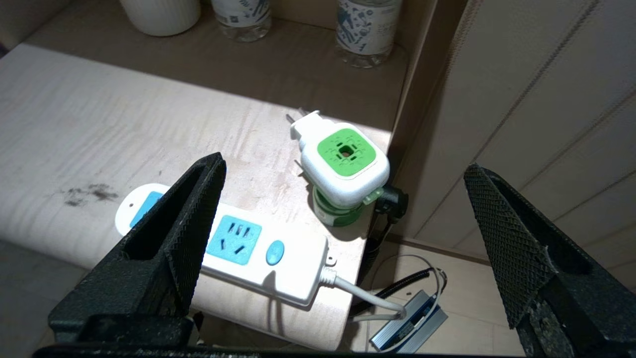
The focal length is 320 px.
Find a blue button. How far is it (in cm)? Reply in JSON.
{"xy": [277, 247], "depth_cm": 25.5}
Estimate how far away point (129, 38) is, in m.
0.45
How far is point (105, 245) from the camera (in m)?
0.29
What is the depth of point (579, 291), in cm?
6.7
